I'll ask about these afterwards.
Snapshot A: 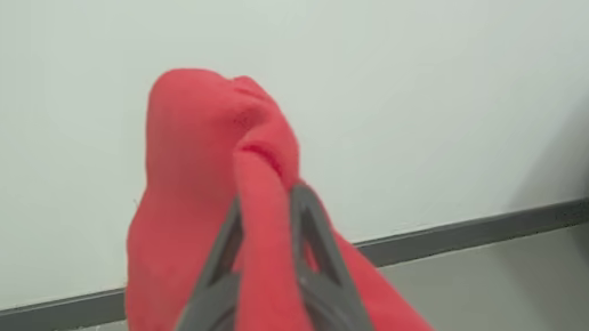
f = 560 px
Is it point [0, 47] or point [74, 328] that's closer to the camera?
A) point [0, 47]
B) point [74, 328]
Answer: A
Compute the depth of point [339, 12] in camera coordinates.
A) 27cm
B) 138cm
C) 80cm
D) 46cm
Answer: D
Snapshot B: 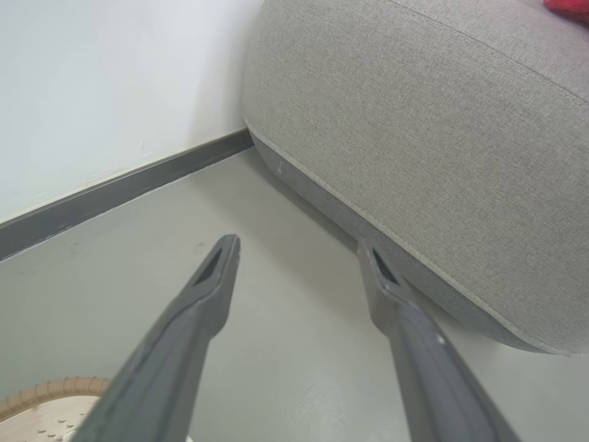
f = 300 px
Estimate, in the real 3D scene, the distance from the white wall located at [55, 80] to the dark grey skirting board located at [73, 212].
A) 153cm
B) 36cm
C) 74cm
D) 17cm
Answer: D
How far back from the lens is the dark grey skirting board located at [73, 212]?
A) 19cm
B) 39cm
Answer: B
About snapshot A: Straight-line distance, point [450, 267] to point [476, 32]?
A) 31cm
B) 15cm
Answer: A
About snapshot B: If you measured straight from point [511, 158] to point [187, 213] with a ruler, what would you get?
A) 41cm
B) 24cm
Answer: A
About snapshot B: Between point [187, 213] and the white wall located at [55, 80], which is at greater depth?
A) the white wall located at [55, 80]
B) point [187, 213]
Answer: B
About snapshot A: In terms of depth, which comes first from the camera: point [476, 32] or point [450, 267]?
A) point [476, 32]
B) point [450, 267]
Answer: A
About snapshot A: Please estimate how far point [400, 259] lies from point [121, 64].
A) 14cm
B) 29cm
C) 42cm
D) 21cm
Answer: C
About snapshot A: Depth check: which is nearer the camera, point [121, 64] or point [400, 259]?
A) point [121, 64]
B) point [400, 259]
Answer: A
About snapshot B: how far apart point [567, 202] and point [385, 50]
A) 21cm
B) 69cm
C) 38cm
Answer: A
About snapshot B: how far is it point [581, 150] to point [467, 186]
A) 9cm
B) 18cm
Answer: A
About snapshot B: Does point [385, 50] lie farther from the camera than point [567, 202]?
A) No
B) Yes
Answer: B
